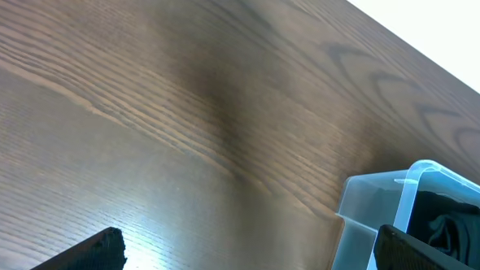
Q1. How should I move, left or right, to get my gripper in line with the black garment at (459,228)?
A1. The answer is right.

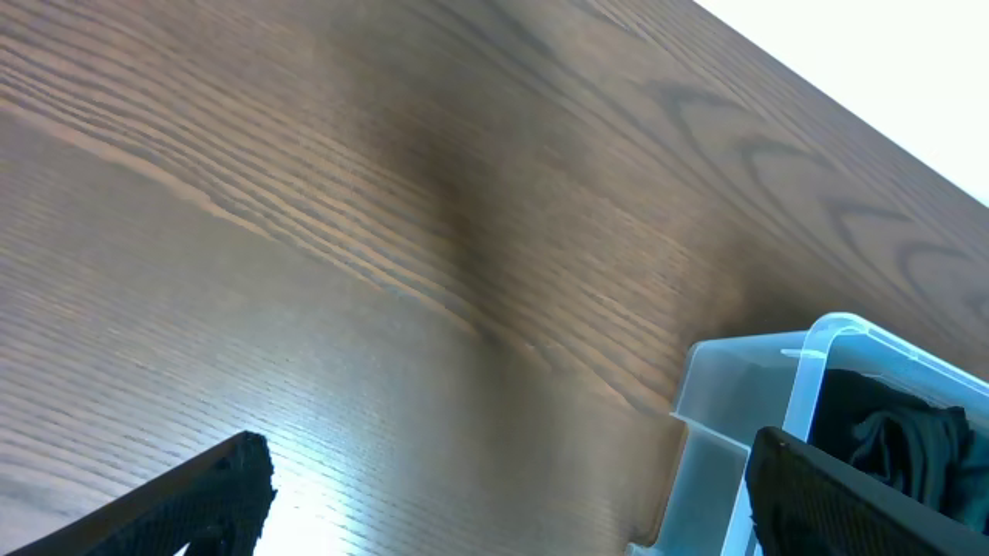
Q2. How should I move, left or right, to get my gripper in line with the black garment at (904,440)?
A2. The answer is right.

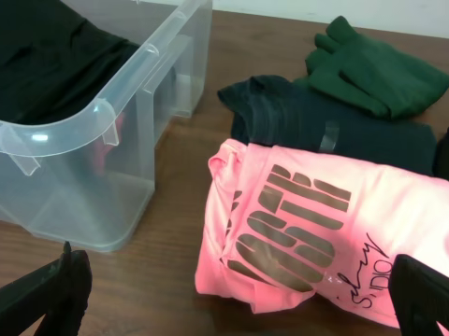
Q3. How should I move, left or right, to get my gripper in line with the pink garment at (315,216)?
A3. The answer is right.

